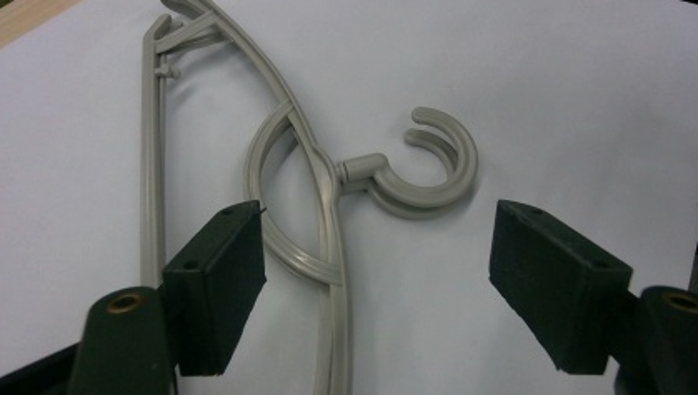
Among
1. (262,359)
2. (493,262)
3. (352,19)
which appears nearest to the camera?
(493,262)

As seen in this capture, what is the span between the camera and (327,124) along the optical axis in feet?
0.813

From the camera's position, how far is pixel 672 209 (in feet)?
0.698

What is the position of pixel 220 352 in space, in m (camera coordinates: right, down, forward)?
(-0.025, 0.030, 0.070)

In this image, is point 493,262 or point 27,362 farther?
point 27,362

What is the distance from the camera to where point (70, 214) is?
217 mm

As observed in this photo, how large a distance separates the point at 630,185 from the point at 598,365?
0.647ft

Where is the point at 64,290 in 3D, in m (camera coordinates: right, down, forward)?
(-0.155, 0.051, 0.194)

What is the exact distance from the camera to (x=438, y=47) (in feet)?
0.928

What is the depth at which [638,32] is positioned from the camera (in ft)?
0.934

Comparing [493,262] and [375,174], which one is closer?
[493,262]

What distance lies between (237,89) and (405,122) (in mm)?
126

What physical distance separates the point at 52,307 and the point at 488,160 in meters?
0.264

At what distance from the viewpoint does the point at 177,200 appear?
0.221m

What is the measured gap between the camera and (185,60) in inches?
11.11

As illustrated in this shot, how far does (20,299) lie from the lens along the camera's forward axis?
19.2 centimetres

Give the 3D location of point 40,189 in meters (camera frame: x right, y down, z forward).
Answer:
(-0.195, -0.005, 0.226)

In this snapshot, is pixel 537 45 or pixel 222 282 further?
pixel 537 45

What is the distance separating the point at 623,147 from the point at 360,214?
17.9 cm

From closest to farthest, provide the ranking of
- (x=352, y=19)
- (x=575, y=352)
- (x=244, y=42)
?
(x=575, y=352)
(x=244, y=42)
(x=352, y=19)

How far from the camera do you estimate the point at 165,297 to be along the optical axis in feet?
0.221

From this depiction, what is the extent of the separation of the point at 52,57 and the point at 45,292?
7.96 inches

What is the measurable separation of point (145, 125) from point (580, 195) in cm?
28.0
